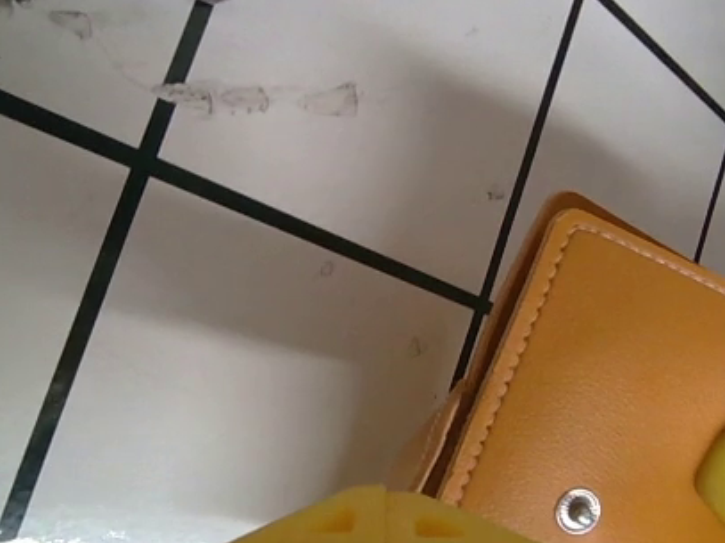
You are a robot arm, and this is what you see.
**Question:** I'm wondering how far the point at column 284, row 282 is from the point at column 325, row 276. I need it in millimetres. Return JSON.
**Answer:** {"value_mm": 11}

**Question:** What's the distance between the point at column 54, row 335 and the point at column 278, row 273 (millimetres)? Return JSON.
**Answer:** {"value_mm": 47}

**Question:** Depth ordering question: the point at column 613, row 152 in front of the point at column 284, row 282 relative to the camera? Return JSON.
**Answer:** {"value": false}

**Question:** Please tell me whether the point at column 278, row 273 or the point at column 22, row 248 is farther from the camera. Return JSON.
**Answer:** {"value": "point at column 278, row 273"}

